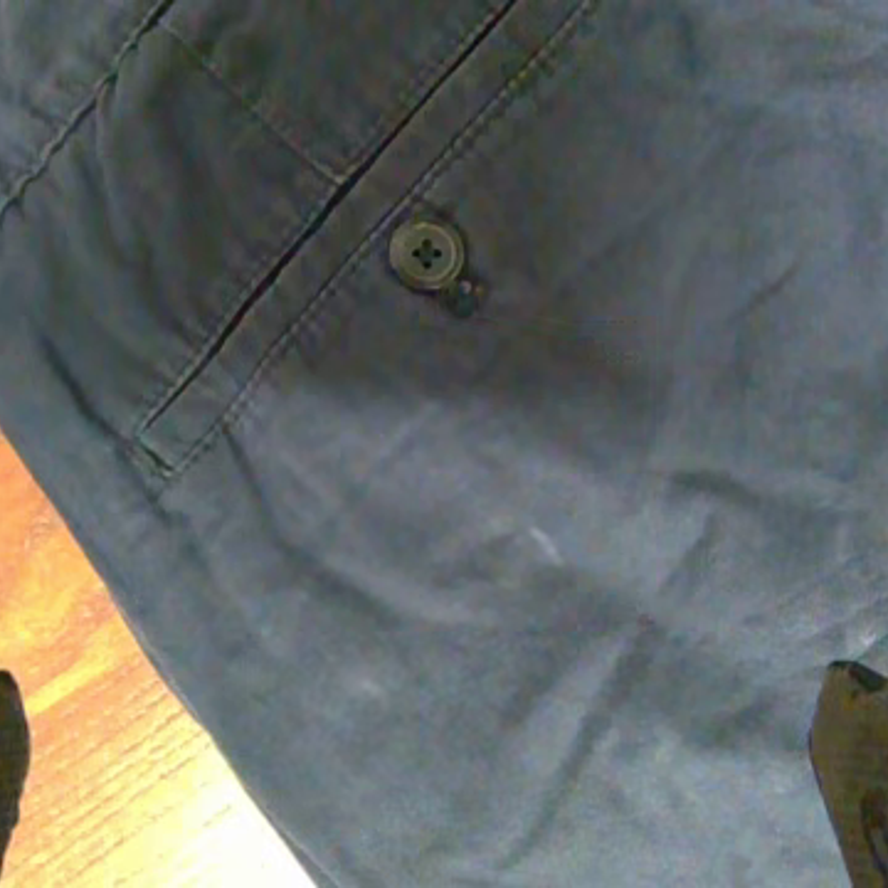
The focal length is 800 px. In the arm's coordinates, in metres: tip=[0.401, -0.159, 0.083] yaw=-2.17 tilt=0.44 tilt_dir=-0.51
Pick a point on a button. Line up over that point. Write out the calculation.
Button: pixel (425, 247)
Where the gripper would land: (427, 611)
Gap right in the image ≈ -0.001 m
Gap up in the image ≈ 0.076 m
Image right, in the arm's axes = (cos(yaw), sin(yaw)) = (cos(-2.17), sin(-2.17)) = (-0.564, -0.826)
Image up, in the arm's axes = (-sin(yaw), cos(yaw)) = (0.826, -0.564)
Move = gap right * image right + gap up * image up = -0.001 * (-0.564, -0.826) + 0.076 * (0.826, -0.564) = (0.063, -0.042) m
New position = tip + move = (0.401, -0.159) + (0.063, -0.042) = (0.464, -0.201) m
Length of the move = sqrt(0.063^2 + (-0.042)^2) = 0.076 m
Already lined up (within 0.02 m)? 0.076 >= 0.02, so no
